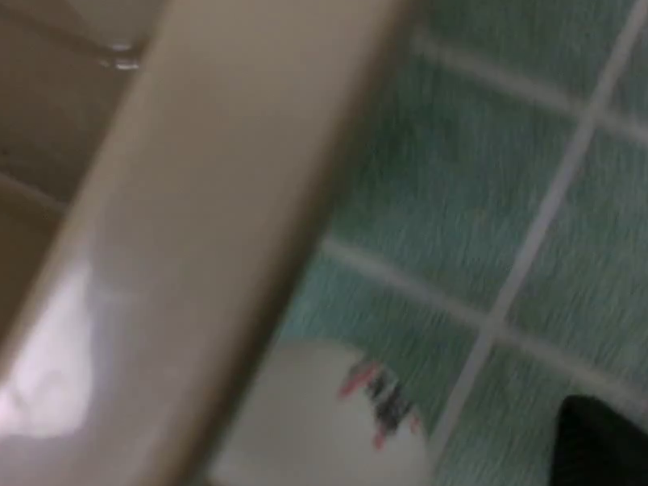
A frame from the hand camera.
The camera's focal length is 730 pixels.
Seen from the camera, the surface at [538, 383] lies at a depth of 12 centimeters.
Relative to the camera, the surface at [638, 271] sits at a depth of 12 centimeters.
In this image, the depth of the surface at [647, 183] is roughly 12 centimeters.
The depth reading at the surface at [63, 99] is 15 centimeters.
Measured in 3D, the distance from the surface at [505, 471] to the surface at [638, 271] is 4 centimeters.
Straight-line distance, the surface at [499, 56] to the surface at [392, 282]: 4 centimeters.
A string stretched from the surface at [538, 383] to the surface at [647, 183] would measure 4 centimeters.
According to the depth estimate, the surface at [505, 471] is 12 centimeters from the camera.
